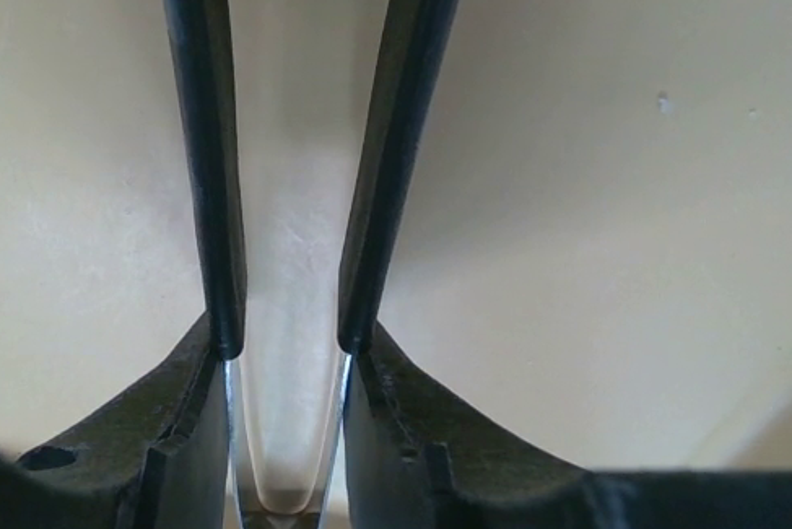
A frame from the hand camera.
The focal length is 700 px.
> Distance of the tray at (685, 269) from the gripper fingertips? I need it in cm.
8
